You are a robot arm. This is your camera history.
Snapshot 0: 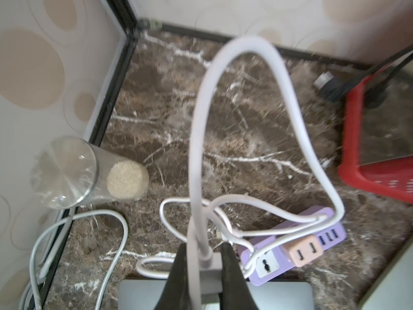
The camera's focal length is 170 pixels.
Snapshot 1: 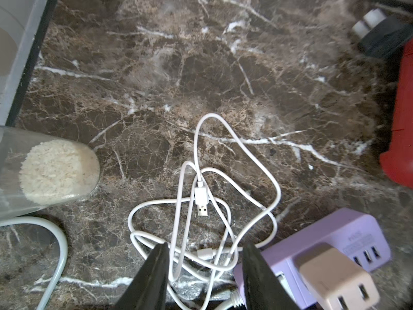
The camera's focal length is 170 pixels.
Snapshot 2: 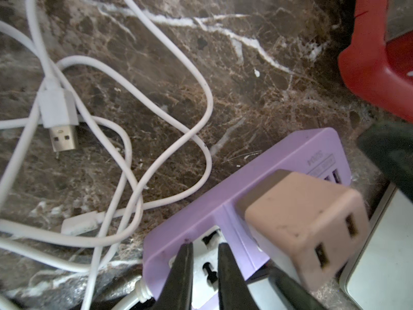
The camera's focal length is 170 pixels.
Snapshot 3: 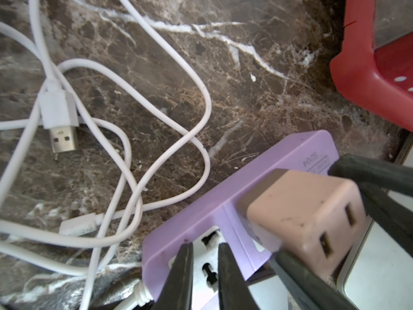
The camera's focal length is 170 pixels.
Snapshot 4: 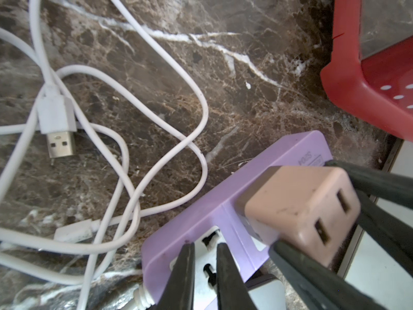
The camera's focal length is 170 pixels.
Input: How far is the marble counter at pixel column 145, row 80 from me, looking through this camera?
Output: 12.2 centimetres
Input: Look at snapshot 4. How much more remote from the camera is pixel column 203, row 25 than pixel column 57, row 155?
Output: 4.6 centimetres
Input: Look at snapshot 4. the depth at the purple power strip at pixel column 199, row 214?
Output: 11.0 centimetres
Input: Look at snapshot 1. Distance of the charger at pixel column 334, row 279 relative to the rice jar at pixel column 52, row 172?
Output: 24.4 centimetres
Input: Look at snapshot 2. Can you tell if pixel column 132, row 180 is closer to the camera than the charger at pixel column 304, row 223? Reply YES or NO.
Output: NO
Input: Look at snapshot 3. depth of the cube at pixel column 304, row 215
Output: 6.9 centimetres
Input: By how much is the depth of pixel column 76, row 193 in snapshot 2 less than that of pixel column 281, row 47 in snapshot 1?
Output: 11.9 centimetres
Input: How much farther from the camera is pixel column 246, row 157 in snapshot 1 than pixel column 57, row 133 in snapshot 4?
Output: 12.0 centimetres
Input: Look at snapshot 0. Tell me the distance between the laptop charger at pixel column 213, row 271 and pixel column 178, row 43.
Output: 40.6 centimetres
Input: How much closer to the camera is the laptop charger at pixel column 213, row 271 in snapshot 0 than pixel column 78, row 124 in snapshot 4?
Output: 3.1 centimetres
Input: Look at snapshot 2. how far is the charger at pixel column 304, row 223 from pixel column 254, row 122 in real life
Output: 9.1 centimetres
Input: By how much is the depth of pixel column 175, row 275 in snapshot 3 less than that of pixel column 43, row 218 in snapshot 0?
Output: 25.9 centimetres
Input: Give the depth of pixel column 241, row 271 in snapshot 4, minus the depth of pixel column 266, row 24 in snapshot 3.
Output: -4.5 centimetres
